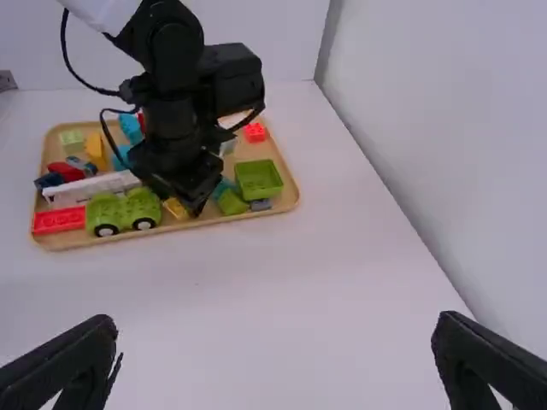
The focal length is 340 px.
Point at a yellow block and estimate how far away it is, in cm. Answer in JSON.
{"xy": [96, 153], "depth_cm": 50.8}
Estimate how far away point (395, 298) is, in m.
0.450
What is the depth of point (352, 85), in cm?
70.6
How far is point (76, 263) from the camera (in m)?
0.423
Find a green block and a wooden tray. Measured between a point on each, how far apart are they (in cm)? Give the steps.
Green block: pixel (259, 179), depth ~ 50.9 cm
Wooden tray: pixel (61, 241), depth ~ 43.9 cm
Offset across the image ~ 27.2 cm
Depth offset = 50.9 - 43.9 = 7.0 cm
Total distance = sqrt(offset across the image**2 + depth offset**2) = sqrt(27.2**2 + 7.0**2) = 28.1 cm
